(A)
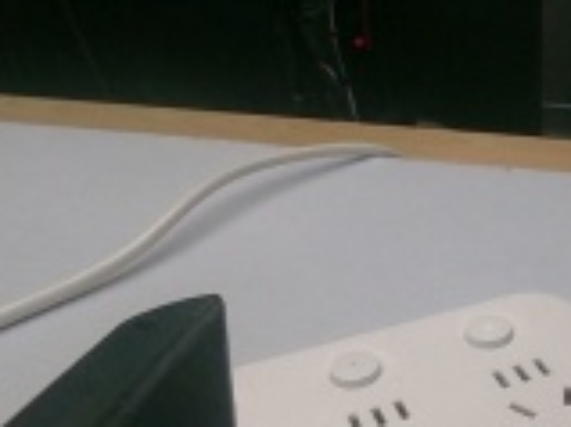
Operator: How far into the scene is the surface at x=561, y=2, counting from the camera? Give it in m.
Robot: 1.756 meters.
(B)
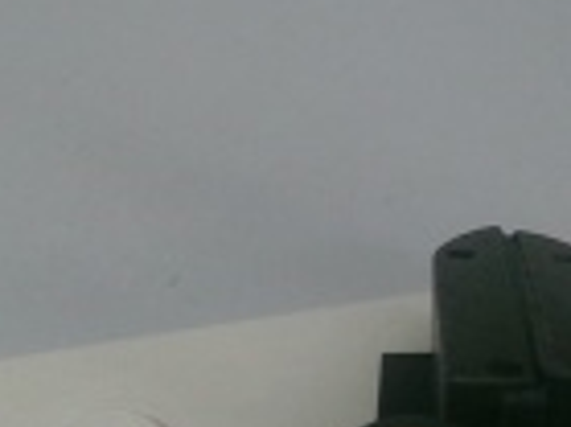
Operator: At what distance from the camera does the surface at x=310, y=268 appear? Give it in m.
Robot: 0.152 meters.
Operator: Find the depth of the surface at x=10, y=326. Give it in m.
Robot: 0.146 meters.
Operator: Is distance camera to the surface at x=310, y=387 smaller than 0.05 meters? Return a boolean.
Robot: False
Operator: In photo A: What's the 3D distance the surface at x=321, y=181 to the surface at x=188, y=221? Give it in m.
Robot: 0.073 meters.
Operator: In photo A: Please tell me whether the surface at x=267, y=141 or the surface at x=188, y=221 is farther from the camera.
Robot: The surface at x=267, y=141.
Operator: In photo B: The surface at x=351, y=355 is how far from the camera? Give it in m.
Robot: 0.110 meters.
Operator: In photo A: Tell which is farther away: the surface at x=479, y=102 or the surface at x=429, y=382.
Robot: The surface at x=479, y=102.
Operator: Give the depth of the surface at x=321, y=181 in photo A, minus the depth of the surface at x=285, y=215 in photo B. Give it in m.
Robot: 0.267 meters.
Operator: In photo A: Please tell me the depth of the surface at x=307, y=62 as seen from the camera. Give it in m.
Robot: 1.891 meters.
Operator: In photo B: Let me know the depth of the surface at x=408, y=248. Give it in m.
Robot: 0.155 meters.
